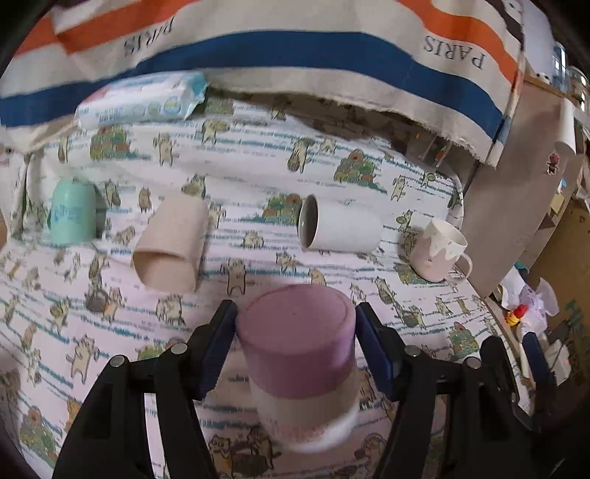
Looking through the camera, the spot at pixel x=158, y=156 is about 26.7 centimeters away.
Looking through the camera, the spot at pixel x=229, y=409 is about 15.1 centimeters away.
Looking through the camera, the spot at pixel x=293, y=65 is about 25.5 centimeters away.
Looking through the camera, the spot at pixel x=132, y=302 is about 20.0 centimeters away.
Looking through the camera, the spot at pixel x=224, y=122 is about 26.8 centimeters away.
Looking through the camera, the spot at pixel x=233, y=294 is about 24.8 centimeters away.
